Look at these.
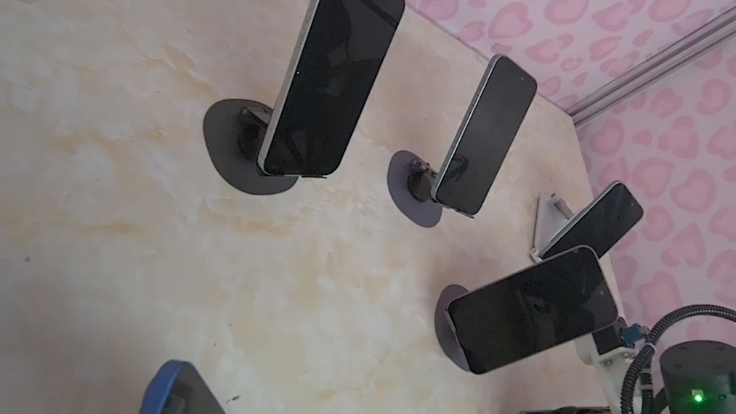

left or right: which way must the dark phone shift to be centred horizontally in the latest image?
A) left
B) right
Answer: A
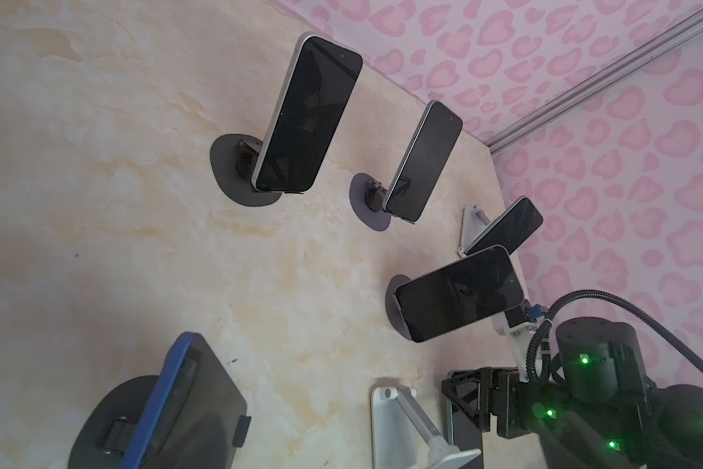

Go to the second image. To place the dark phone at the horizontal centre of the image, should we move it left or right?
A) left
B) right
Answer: A
